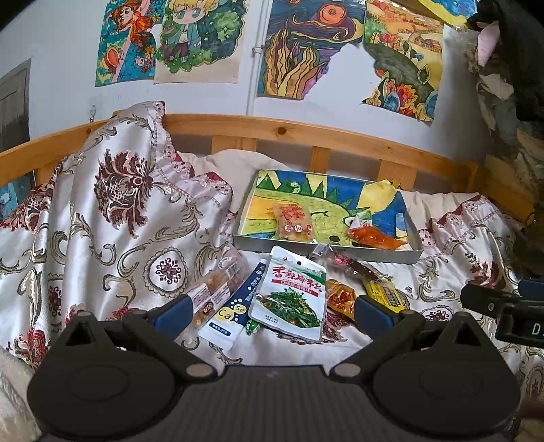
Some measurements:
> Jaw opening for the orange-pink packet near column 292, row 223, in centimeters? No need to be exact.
I'd say 7cm.
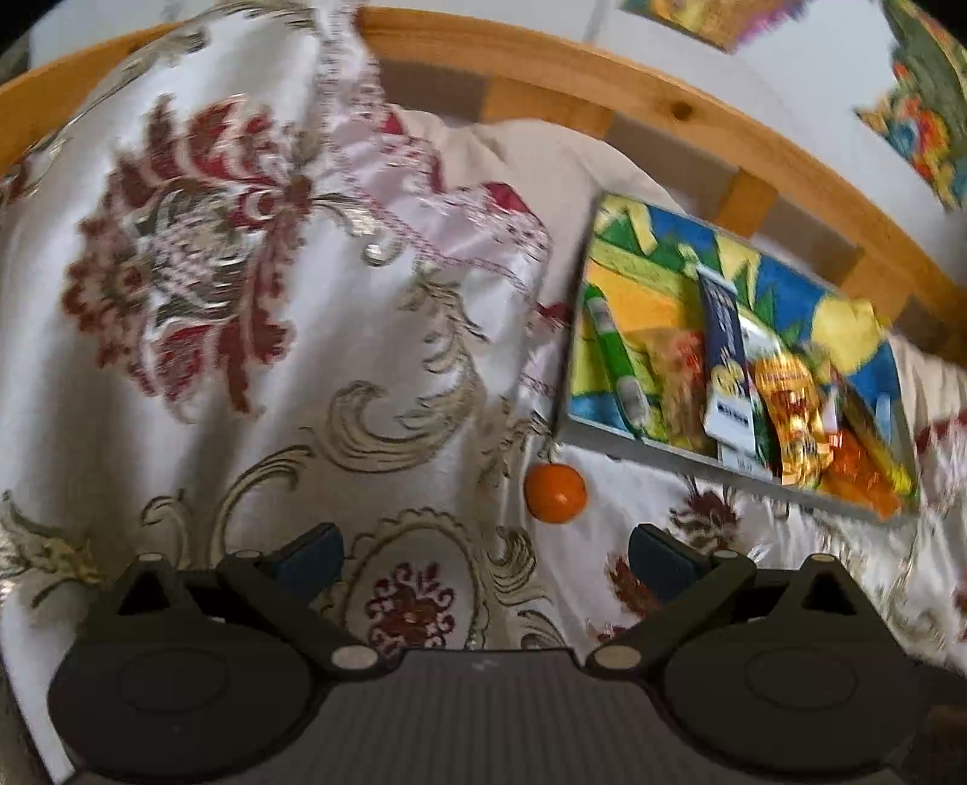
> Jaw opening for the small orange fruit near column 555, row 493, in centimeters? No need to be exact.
I'd say 3cm.
